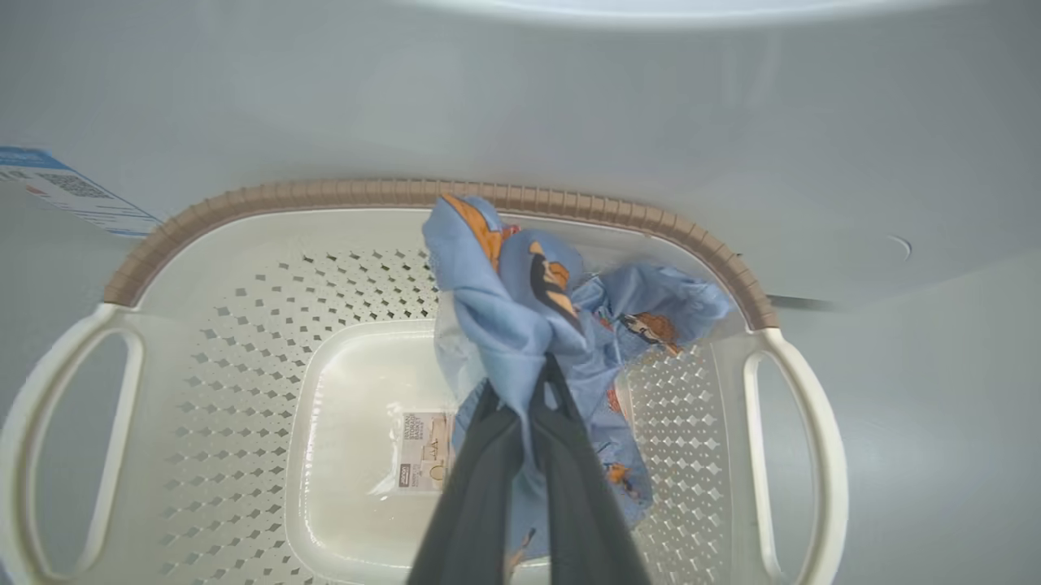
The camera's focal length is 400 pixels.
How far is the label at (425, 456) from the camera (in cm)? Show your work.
Physical span ≈ 5.2 cm
Endpoints: (424, 491), (428, 412)
Span in pixels = √((428 - 424)² + (491 - 412)²) = 79 px
Depth = focal length × physical span / span in pixels = 400 × 5.2 / 79 = 26.3 cm
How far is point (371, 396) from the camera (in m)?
0.275
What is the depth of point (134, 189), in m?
0.206
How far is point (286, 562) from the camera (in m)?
0.236
